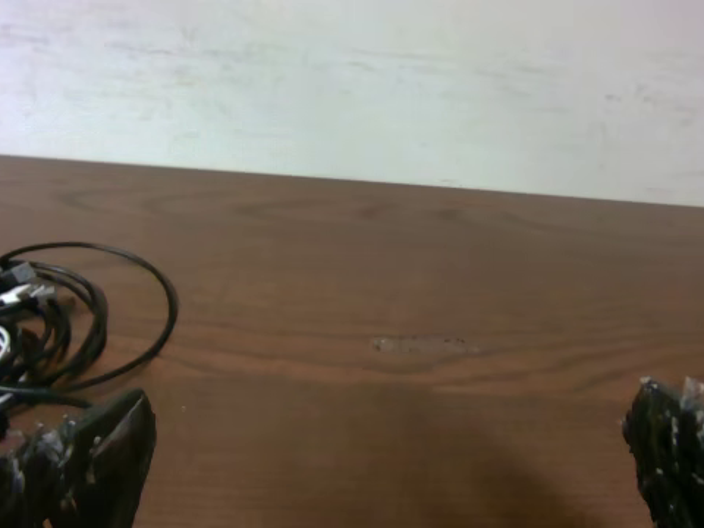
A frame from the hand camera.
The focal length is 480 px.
- From where this photo was taken, how far away is the surface at (172, 129)? Report lengths in meters. Return JSON.
- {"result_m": 0.588}
- Which is the far one, the surface at (481, 386) or the surface at (253, 276)? Return JSON.
- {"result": "surface at (253, 276)"}
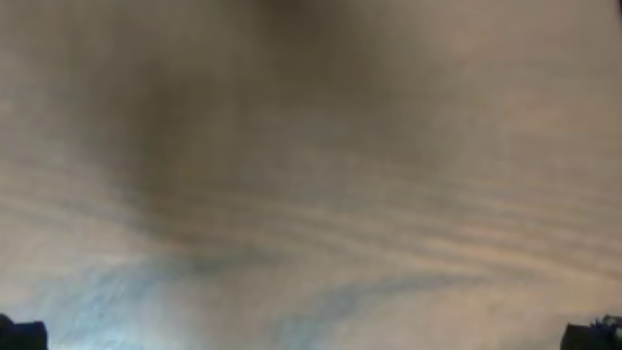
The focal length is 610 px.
- From where this photo was taken, how far away is the surface at (360, 277)? Report lengths in meters. Return JSON.
- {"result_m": 0.280}
- Which is the far one, the surface at (476, 131) or the surface at (66, 349)? Return JSON.
- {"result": "surface at (476, 131)"}
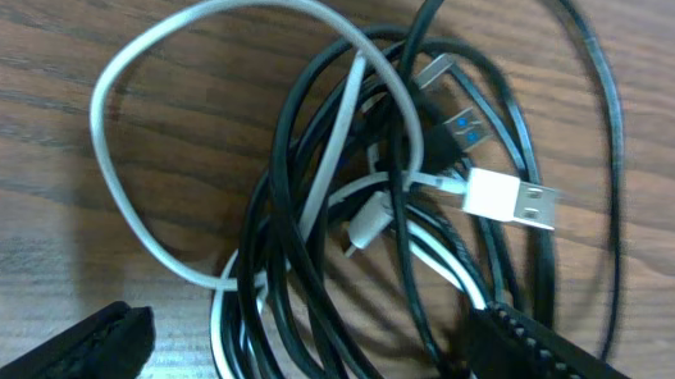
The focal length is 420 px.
- From where this photo was taken, how far away is the surface at (65, 97)? Report lengths in meters. Return JSON.
- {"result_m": 0.116}
- Which is the far one, the surface at (290, 33) or the surface at (504, 156)? Return JSON.
- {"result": "surface at (504, 156)"}
